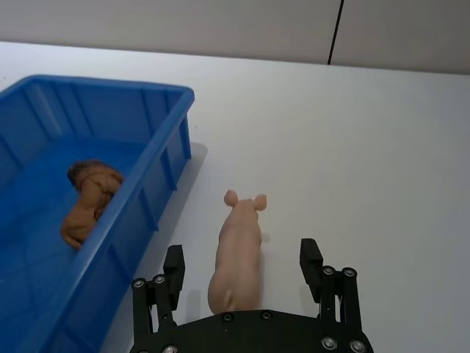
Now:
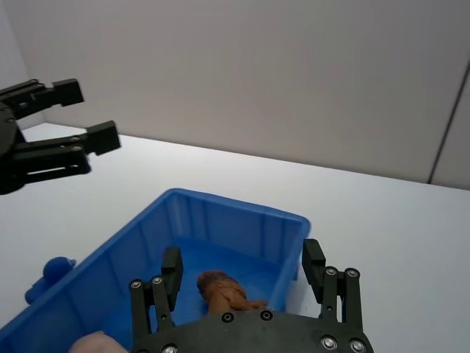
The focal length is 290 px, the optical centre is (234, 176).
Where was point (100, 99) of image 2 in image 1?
out of view
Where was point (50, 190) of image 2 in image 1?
out of view
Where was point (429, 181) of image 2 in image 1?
[328, 62]
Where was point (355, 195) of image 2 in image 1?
[256, 80]
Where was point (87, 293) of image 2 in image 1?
out of view
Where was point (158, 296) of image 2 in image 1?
on the gripper
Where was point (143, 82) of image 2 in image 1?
out of view
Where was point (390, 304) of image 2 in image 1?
[281, 167]
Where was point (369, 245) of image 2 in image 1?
[266, 121]
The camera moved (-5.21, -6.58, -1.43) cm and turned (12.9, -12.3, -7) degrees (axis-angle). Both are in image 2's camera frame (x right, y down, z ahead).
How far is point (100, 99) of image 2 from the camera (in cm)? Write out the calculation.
In image 1: out of view, so can't triangulate
Depth ≈ 69.6 cm
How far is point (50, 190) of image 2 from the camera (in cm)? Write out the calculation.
In image 1: out of view, so can't triangulate
Depth ≈ 50.8 cm
